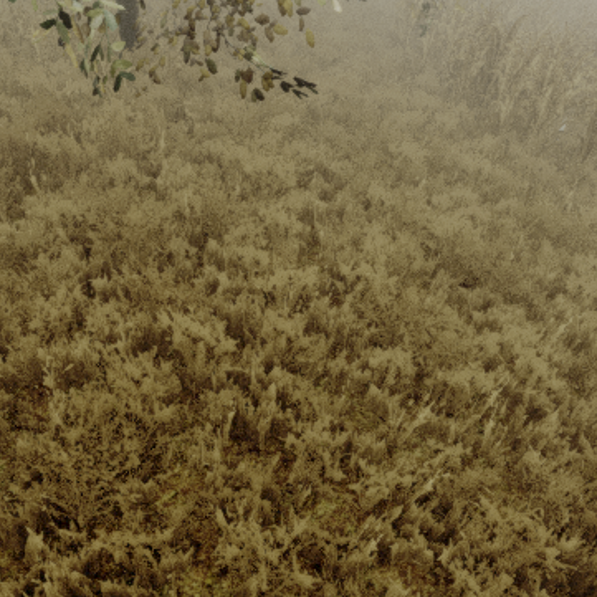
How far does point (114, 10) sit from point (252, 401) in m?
12.4

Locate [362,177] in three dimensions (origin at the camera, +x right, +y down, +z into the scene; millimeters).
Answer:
(862, -1552, 7447)

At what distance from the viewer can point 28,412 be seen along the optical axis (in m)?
3.89

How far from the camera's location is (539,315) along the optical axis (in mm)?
6029

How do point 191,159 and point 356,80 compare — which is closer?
point 191,159

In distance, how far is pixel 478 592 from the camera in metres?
2.93

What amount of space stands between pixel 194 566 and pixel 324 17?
18081 millimetres

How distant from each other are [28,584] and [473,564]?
2.73 meters

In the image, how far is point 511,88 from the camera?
37.9 feet

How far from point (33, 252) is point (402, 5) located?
14.3 meters

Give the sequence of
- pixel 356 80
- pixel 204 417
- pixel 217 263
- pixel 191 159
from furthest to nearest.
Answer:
1. pixel 356 80
2. pixel 191 159
3. pixel 217 263
4. pixel 204 417

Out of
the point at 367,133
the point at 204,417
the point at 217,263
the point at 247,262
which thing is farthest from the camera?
the point at 367,133

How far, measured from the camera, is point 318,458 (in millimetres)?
3619

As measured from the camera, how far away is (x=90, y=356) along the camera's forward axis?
13.8 ft

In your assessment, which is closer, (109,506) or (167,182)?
(109,506)

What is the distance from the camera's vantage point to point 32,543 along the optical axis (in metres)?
2.73

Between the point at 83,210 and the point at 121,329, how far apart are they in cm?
189

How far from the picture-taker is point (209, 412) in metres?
3.94

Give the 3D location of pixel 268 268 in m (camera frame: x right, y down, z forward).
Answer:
(-0.31, -0.27, 5.66)

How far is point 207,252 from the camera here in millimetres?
5880

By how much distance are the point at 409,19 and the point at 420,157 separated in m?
9.82

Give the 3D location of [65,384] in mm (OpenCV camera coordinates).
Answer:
(-1851, 700, 4139)

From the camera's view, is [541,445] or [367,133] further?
[367,133]
